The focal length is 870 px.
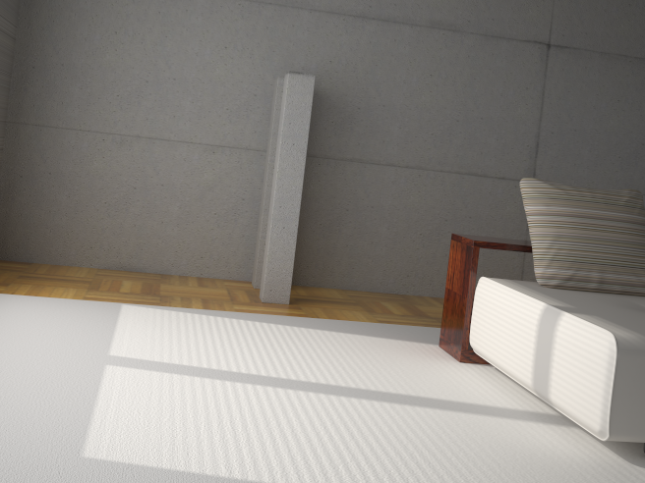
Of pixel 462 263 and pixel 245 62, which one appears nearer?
pixel 462 263

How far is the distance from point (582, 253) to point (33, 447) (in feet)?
10.2

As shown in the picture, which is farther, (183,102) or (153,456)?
(183,102)

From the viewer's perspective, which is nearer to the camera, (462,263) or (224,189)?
(462,263)

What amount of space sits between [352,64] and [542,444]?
13.9 ft

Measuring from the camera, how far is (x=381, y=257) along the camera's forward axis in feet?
24.5

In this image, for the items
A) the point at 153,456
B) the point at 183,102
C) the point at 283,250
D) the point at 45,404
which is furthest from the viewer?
the point at 183,102

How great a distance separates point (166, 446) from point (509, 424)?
1.60 metres

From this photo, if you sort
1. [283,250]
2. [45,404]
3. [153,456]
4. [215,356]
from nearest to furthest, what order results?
[153,456] → [45,404] → [215,356] → [283,250]

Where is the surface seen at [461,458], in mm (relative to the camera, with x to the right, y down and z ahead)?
(538, 836, 3448)

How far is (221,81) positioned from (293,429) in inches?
162

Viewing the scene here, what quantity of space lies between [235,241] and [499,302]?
10.0 feet

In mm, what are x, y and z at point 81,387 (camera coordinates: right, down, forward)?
(-1032, 619, 3810)

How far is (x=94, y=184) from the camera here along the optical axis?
6974 mm

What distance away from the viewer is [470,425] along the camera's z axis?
3900 millimetres

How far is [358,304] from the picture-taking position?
22.1ft

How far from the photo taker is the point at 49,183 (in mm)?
6908

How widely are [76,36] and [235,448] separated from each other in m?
4.56

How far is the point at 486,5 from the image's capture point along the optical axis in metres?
7.37

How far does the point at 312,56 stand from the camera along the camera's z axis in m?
7.15

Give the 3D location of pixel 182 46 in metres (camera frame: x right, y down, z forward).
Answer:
(-1.14, -1.58, 6.96)

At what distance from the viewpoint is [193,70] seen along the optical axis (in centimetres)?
700

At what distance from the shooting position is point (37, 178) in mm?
6890
